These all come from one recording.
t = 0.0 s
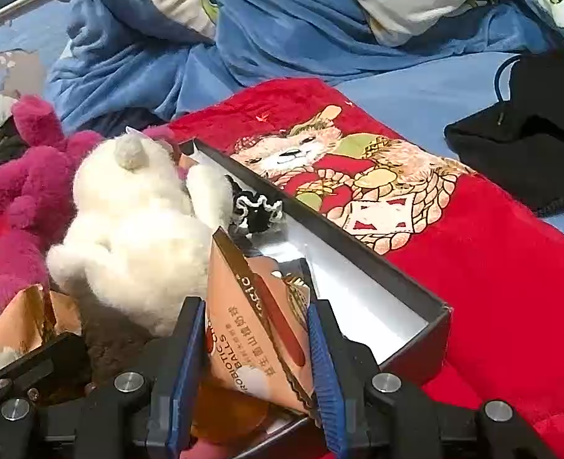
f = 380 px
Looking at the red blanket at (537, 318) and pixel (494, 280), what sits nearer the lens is the red blanket at (537, 318).
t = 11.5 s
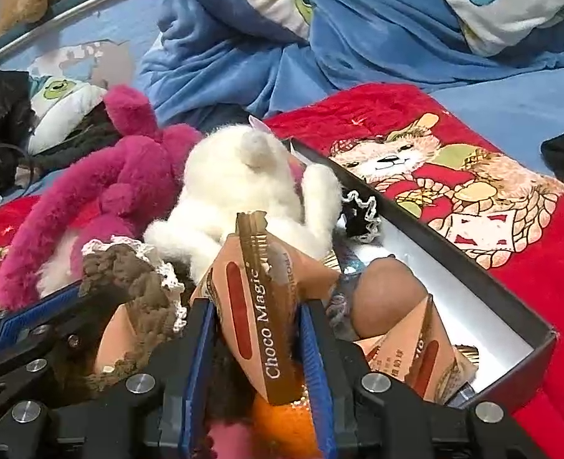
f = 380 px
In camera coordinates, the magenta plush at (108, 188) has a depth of 22 cm.
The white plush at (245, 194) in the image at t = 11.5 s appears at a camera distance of 17 cm.
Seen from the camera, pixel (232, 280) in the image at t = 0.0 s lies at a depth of 10 cm.
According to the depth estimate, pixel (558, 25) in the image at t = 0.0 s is 47 cm from the camera.
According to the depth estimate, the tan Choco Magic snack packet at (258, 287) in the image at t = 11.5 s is 10 cm from the camera.
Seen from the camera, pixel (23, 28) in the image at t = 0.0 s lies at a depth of 90 cm.
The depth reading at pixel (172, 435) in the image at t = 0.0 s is 7 cm.
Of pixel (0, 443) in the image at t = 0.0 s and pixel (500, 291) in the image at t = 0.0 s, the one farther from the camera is pixel (500, 291) in the image at t = 0.0 s.
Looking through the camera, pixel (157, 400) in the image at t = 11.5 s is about 7 cm away.
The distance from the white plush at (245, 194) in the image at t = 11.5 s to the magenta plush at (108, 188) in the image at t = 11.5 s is 11 cm.
